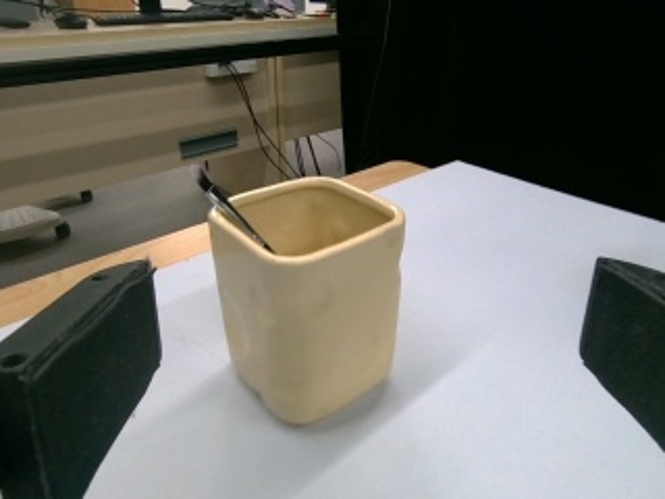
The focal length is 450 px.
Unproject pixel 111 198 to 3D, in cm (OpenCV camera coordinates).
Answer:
(-100.8, -23.2, 202.2)

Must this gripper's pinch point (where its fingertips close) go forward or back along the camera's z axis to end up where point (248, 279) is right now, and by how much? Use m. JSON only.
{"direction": "forward", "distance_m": 0.094}

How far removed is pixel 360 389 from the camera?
25.4 cm

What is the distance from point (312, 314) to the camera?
0.20m

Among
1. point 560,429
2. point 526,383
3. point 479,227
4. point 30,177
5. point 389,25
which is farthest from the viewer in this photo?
point 389,25

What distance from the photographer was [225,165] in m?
1.99

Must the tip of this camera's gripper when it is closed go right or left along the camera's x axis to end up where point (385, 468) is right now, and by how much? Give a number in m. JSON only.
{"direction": "right", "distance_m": 0.020}

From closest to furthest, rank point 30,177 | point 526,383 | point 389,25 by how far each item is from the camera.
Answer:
point 526,383, point 30,177, point 389,25

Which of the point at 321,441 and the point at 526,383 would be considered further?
the point at 526,383

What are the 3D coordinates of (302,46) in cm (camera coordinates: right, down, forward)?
(-8.2, -55.1, 122.2)

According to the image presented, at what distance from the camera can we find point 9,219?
5.213 feet

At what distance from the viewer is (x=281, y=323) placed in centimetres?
20.4

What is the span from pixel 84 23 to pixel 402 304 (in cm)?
132.5

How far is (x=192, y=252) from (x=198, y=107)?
43.26 inches

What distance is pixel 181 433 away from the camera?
0.793ft

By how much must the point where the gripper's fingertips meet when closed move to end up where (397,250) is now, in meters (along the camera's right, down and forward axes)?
(0.025, -0.007, 0.110)

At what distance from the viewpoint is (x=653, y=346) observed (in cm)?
7.7

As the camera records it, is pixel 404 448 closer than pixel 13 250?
Yes

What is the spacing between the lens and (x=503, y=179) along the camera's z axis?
0.56 metres

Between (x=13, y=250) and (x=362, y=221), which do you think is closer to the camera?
(x=362, y=221)

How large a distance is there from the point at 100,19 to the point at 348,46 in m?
0.73

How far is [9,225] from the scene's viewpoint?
61.16 inches

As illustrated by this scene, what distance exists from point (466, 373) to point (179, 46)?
102.9 cm

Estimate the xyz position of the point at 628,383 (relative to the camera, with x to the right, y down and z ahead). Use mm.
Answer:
(54, 25, 83)

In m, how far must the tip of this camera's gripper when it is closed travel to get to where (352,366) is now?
0.14

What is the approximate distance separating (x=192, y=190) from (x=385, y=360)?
1999 mm

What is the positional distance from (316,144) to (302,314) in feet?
5.70
